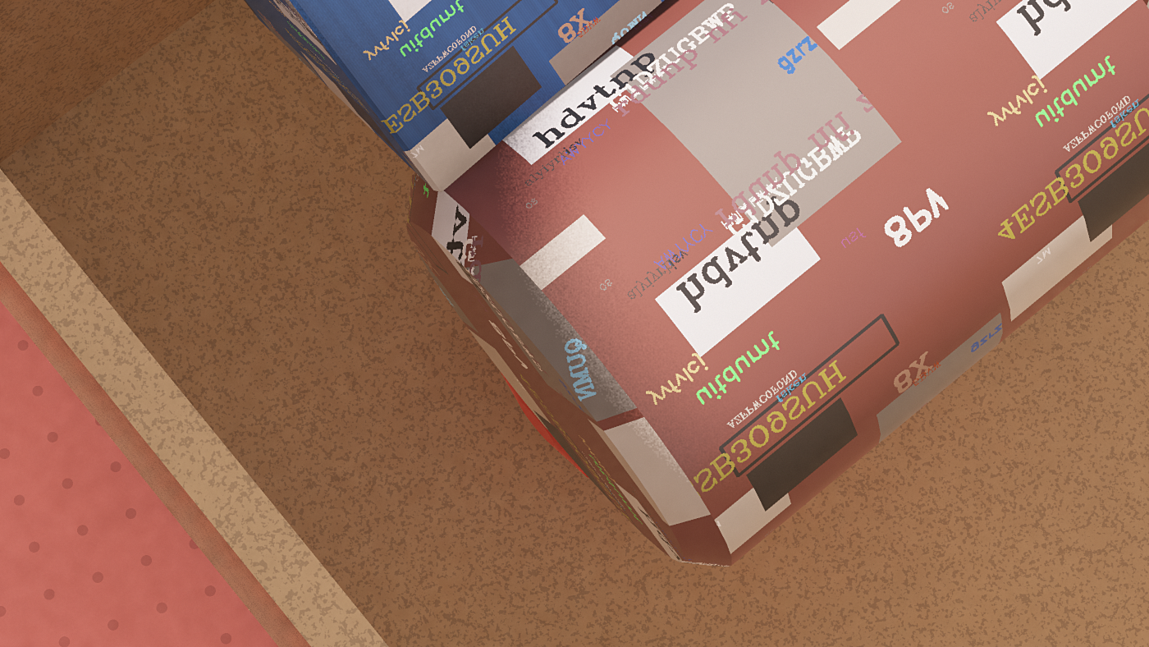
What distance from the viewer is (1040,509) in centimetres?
67.0

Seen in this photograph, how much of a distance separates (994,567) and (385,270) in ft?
0.48

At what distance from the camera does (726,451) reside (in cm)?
51.7

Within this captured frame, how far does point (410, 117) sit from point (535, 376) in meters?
0.06

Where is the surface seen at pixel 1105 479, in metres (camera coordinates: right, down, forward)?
(0.115, 0.034, 0.672)

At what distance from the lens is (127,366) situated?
0.51 metres

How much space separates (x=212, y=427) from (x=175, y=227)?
46 mm

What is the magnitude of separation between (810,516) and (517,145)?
0.561 feet

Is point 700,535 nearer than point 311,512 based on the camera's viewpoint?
Yes

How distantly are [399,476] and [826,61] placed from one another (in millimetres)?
191

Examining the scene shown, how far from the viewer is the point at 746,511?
0.53 meters

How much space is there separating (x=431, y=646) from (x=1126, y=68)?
217mm

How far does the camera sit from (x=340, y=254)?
2.246 feet

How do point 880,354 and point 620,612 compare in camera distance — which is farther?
point 620,612

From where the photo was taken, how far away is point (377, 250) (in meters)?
0.69

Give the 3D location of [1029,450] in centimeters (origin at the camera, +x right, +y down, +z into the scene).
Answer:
(9.9, 2.7, 67.4)

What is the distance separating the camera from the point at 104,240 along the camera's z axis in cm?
68.5

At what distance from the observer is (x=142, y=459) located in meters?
0.58

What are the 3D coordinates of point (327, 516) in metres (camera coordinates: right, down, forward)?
(-0.053, 0.041, 0.670)

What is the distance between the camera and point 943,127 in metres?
0.52

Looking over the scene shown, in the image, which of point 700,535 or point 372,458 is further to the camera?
point 372,458
